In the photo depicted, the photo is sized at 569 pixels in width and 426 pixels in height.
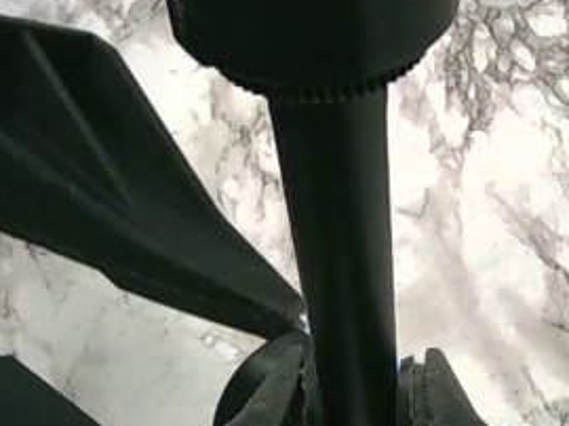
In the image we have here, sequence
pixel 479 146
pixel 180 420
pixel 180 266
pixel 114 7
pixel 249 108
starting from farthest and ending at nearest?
pixel 114 7, pixel 249 108, pixel 479 146, pixel 180 420, pixel 180 266

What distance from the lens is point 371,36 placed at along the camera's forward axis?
2.54 inches

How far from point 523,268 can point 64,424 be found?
211mm

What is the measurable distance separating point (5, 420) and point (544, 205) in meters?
0.25

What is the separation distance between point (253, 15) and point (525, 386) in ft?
0.90

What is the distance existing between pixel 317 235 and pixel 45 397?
13.9cm

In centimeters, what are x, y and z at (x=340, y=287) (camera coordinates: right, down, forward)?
(0.7, 0.9, 9.7)

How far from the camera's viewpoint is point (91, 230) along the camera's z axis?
0.15 m

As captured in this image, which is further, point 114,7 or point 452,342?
point 114,7

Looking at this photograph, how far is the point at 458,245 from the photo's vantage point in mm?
358

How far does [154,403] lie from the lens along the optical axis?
1.091 feet

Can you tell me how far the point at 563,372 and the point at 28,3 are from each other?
0.39m

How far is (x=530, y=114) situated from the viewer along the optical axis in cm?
40.4

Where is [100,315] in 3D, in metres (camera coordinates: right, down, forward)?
(-0.077, 0.044, 0.366)

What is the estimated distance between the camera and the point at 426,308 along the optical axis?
0.34m

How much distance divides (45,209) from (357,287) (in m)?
0.07

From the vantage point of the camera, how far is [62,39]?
184mm

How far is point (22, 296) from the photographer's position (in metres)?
0.38

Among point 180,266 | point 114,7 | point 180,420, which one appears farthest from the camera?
point 114,7

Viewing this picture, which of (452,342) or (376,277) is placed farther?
(452,342)

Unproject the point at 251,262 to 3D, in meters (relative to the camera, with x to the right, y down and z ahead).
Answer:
(-0.006, 0.011, 0.176)

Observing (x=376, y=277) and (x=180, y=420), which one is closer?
(x=376, y=277)

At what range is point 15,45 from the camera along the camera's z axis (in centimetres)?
17.4
